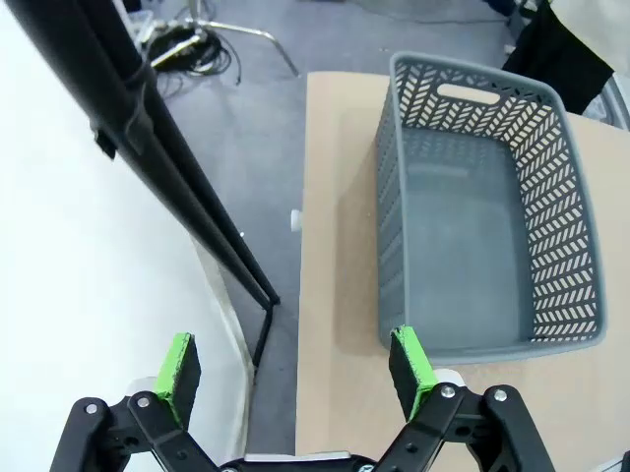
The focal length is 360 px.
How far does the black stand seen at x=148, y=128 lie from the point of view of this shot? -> 17.8 centimetres
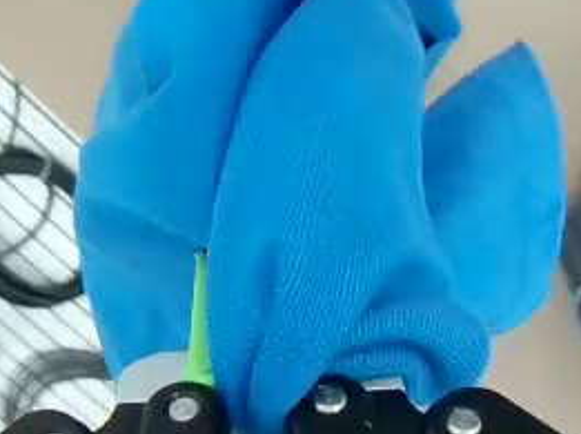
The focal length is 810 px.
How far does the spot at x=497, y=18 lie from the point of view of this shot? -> 59.3 centimetres
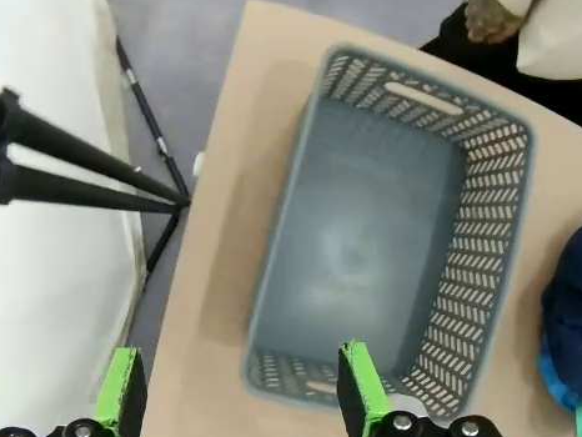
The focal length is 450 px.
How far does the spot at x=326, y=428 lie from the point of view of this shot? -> 48.7 centimetres
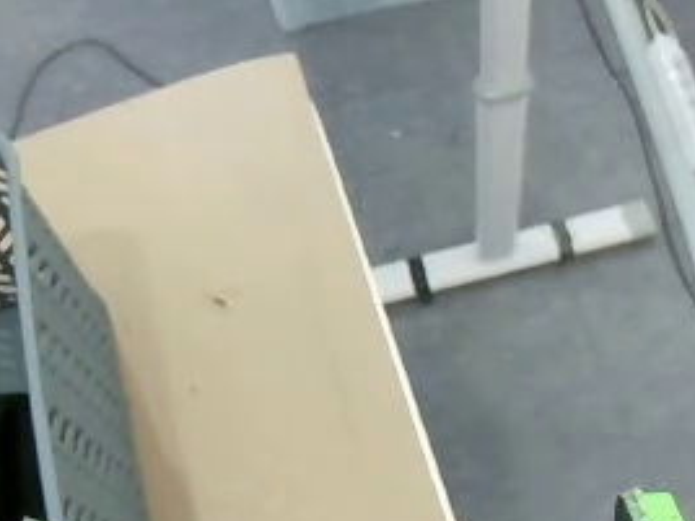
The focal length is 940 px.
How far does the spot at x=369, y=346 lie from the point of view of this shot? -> 43.2 centimetres
